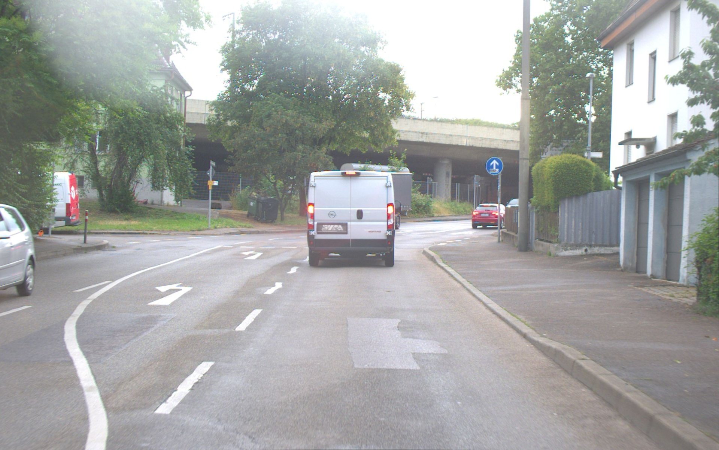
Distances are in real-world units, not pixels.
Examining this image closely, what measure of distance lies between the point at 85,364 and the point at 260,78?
6470 centimetres

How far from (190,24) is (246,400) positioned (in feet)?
71.0

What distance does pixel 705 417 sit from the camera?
836 cm

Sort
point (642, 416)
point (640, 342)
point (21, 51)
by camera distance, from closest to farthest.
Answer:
point (642, 416) < point (640, 342) < point (21, 51)

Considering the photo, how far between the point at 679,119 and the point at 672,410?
1083 inches

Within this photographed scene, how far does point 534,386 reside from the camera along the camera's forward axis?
35.7 feet

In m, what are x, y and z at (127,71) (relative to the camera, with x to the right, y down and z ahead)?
(-5.02, -3.23, 28.02)

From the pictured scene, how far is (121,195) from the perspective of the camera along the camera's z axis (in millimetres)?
65239

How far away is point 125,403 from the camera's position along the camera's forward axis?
9.53 meters

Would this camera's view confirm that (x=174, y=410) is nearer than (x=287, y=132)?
Yes

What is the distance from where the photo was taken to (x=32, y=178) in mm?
35190

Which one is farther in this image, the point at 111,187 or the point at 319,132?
the point at 319,132

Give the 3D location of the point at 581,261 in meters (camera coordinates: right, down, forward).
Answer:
(5.23, 0.96, 29.93)

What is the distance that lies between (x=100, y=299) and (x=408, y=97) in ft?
196

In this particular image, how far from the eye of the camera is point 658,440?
8273 millimetres

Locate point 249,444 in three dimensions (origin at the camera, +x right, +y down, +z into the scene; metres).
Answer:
(-0.68, 1.40, 8.10)

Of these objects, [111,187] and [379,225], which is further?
[111,187]

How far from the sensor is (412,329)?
609 inches

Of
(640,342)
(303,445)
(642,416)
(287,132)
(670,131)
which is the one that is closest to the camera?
(303,445)

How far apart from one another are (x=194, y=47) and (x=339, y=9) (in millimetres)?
45808

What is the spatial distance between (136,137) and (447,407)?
178 ft

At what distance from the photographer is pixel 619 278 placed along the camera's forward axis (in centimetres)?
2555

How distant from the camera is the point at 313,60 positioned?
73.0m
